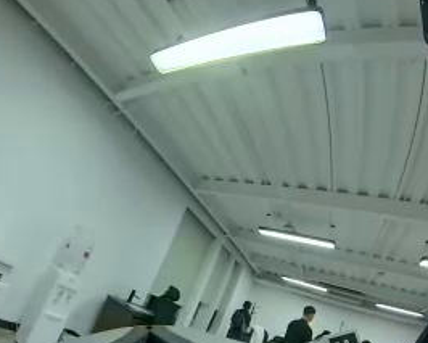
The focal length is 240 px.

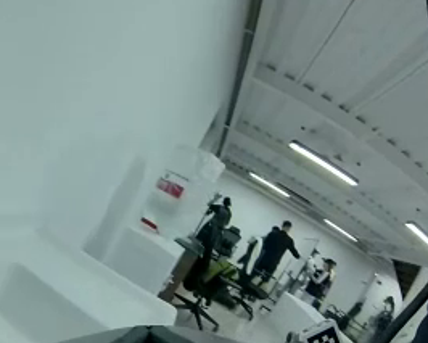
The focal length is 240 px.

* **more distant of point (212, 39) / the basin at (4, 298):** point (212, 39)
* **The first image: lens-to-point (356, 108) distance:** 206 cm
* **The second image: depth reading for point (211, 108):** 268 cm
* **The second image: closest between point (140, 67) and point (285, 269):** point (140, 67)
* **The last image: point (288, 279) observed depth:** 449 cm
